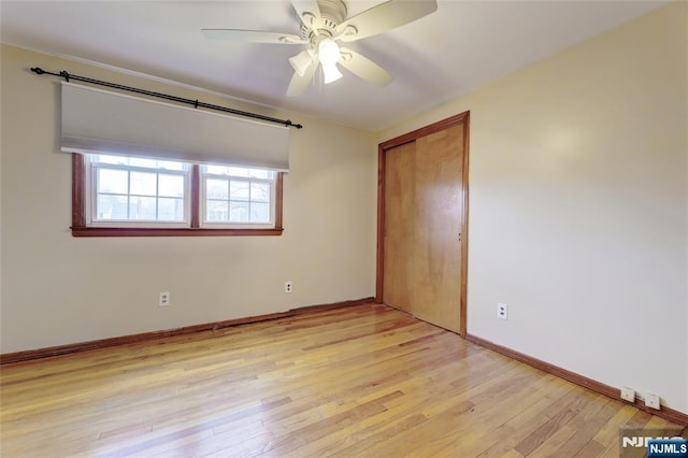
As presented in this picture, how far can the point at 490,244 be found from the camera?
2475mm

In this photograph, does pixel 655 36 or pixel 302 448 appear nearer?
pixel 302 448

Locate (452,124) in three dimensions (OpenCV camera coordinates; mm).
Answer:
(1075, -1043, 2805)

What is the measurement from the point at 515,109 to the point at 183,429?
3107mm

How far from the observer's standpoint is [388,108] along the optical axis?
307cm

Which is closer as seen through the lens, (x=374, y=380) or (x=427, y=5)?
(x=427, y=5)

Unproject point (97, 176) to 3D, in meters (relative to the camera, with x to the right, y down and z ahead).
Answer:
(-2.06, -0.44, 2.35)

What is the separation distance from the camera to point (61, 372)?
6.38 feet

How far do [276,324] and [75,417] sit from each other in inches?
64.1

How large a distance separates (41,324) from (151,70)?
2.18 meters

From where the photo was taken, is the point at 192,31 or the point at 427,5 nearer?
the point at 427,5

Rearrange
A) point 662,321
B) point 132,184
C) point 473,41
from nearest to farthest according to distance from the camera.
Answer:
point 662,321 < point 473,41 < point 132,184

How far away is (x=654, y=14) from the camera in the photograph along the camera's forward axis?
1.62m

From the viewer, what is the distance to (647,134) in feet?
5.40

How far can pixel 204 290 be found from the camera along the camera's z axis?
277cm

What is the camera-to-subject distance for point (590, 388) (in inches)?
72.4

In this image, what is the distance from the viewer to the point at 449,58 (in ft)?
7.00

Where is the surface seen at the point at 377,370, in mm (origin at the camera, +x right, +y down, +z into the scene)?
(247, 1029, 2053)

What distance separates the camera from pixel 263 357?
223cm

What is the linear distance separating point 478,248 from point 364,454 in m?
1.90

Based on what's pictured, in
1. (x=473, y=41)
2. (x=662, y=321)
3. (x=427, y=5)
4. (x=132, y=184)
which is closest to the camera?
(x=427, y=5)

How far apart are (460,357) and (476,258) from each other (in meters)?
0.87

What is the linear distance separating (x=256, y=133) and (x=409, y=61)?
5.37 feet
